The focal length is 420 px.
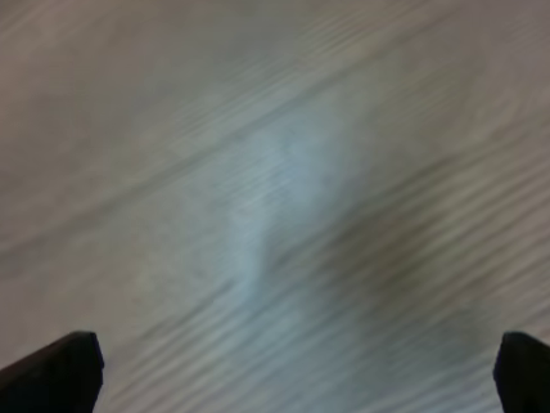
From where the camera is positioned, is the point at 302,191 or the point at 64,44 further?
the point at 64,44

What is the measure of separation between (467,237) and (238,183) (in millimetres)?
154

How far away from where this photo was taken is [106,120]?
29.6 cm

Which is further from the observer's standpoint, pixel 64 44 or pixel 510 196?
pixel 64 44

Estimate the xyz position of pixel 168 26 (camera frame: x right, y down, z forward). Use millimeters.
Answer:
(-73, -124, 288)

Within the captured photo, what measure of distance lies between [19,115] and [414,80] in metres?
0.28

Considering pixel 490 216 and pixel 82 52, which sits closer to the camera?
pixel 490 216

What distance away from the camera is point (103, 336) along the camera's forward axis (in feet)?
0.98

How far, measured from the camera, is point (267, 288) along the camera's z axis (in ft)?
0.93

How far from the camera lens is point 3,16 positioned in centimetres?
30.5

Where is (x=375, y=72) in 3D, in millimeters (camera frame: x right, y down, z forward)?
(67, -88, 270)

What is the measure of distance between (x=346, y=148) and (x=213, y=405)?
0.20 metres

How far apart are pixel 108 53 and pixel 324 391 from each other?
276 millimetres

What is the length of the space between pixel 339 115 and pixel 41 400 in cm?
23.5

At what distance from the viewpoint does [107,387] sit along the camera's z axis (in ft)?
0.98

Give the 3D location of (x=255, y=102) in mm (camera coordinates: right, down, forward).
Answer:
(-13, -70, 281)

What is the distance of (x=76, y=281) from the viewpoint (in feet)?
0.98

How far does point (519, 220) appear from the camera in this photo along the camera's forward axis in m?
0.26

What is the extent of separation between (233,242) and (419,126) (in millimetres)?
145

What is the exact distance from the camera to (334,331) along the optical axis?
0.28 m

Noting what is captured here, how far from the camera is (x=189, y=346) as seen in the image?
11.42 inches
